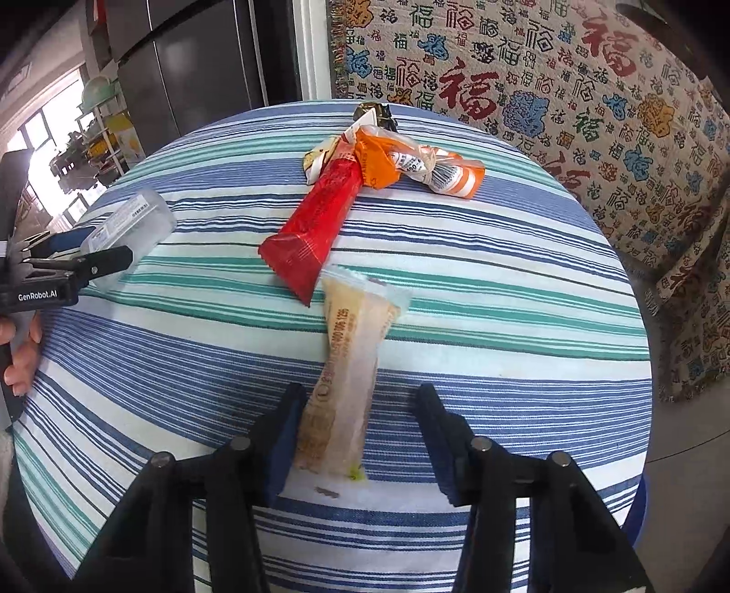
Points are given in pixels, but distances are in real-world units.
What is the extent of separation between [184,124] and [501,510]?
2.451ft

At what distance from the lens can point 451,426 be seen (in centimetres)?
8.5

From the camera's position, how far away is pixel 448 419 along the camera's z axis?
0.292 feet

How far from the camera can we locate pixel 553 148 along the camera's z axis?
0.369 meters

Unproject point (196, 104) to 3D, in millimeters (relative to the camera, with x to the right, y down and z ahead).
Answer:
(-362, -463, 402)

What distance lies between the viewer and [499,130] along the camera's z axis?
1.309 feet

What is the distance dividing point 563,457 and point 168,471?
4.65 inches

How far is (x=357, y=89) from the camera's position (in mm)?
441

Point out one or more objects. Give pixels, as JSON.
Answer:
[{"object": "white wrapper", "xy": [322, 158]}, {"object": "striped worktop", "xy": [525, 256]}, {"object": "pale wrapper", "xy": [347, 379]}, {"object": "red wrapper", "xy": [315, 228]}]

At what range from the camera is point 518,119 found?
14.17 inches

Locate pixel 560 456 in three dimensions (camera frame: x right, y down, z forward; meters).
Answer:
(0.062, 0.044, 0.062)

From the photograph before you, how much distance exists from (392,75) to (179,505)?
2.049 feet

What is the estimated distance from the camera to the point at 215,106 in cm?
43.3

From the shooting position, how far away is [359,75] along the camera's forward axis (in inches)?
16.10
